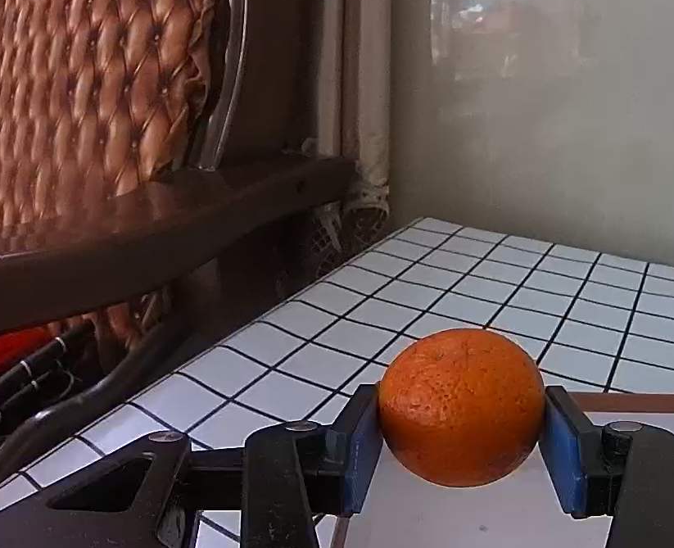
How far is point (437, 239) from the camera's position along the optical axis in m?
0.584

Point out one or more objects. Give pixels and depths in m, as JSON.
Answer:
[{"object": "dark wooden sofa", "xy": [54, 80], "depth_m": 0.654}, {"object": "desk", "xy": [504, 285], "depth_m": 0.487}]

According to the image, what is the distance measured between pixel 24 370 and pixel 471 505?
1.453ft

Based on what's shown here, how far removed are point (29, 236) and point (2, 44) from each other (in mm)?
574

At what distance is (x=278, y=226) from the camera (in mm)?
593

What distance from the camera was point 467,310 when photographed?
1.463ft

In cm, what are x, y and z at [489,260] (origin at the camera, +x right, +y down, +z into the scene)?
(13.5, -1.1, 53.4)

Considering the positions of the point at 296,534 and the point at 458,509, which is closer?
the point at 296,534

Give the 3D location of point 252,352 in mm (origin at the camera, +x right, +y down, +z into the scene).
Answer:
(-55, 50, 395)

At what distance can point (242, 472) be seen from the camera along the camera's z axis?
0.325 feet

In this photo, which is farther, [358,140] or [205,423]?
[358,140]

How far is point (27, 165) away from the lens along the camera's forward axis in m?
0.683

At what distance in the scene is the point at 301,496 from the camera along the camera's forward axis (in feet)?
0.271

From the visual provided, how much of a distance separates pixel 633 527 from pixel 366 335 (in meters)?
0.349

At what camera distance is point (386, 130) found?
2.142ft

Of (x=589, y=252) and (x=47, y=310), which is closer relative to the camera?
(x=47, y=310)

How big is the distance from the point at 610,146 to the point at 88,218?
1.551 ft

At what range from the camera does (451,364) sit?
13.0cm
